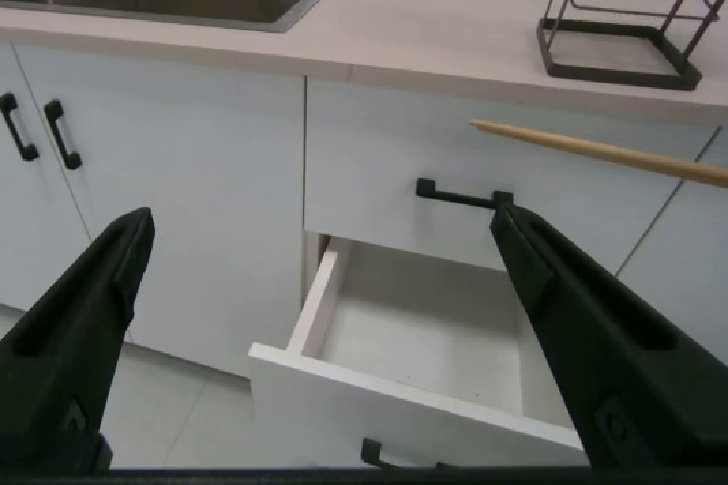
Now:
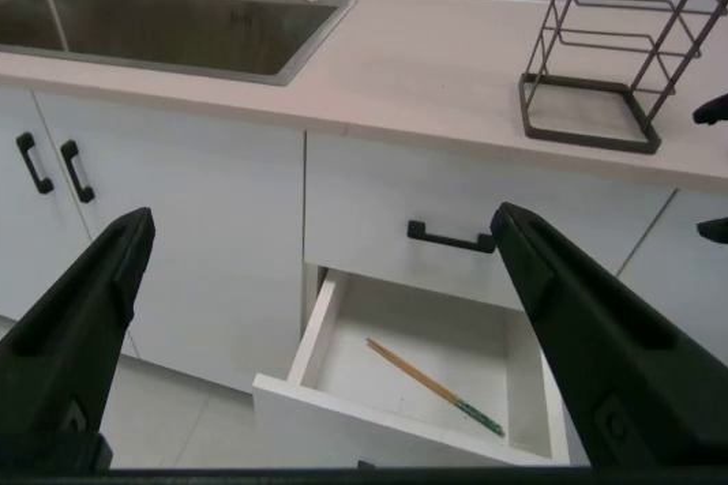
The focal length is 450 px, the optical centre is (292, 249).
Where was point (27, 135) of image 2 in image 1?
[9, 96]
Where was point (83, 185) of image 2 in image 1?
[70, 151]
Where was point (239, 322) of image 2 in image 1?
[236, 299]
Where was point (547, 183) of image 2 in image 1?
[570, 128]
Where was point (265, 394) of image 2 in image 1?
[262, 364]
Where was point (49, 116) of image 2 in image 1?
[31, 72]
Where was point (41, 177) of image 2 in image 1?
[25, 143]
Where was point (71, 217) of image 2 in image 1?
[58, 187]
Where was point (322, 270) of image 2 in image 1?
[324, 238]
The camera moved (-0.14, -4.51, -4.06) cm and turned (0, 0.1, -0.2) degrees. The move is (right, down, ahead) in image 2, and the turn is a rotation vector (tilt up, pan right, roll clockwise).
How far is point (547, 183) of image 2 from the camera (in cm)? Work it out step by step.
Same point in image 1: (570, 128)
Lens distortion: small
With the camera's turn undone = (570, 128) rotated by (0, -0.1, 0.2) degrees = (569, 129)
Parallax in y = 129 - 183 = -54 px
Pixels from centre = 129 - 249 = -120 px
Depth = (focal length · move down - pixels from centre · move ahead) / parallax = (450 · (-4.51) - (-120) · (-4.06)) / (-54) = (-2029.5 - 487.2) / (-54) = -2516.7 / (-54) = 46.6 cm
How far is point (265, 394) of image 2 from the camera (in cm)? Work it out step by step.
Same point in image 1: (262, 364)
Lens distortion: small
With the camera's turn undone = (262, 364) rotated by (0, -0.1, 0.2) degrees = (261, 364)
Parallax in y = 364 - 394 = -30 px
Pixels from centre = 364 - 249 = 115 px
Depth = (focal length · move down - pixels from centre · move ahead) / parallax = (450 · (-4.51) - 115 · (-4.06)) / (-30) = (-2029.5 - (-466.9)) / (-30) = -1562.6 / (-30) = 52.1 cm
